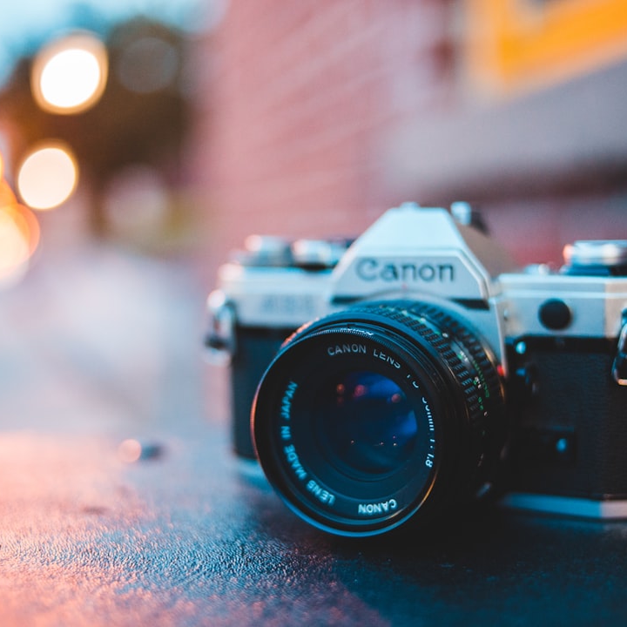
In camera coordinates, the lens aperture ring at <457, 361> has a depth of 33.5 cm.
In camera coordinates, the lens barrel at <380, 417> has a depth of 35.3 cm.
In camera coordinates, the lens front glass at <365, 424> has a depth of 35.6 cm.
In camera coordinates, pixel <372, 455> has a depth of 35.5 cm.
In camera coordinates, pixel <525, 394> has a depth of 37.3 cm.
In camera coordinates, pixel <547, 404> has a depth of 37.4 cm.
